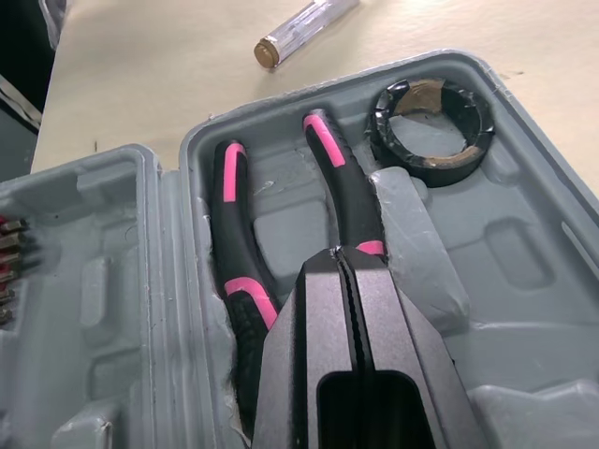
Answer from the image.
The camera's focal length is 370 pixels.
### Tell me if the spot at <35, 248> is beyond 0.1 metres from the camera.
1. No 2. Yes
2

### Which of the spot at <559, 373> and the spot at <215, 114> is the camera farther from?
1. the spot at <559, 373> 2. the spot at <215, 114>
2

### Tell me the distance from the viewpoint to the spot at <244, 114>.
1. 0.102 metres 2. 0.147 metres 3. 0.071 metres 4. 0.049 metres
2

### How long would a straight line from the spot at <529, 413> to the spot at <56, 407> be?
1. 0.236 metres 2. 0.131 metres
2

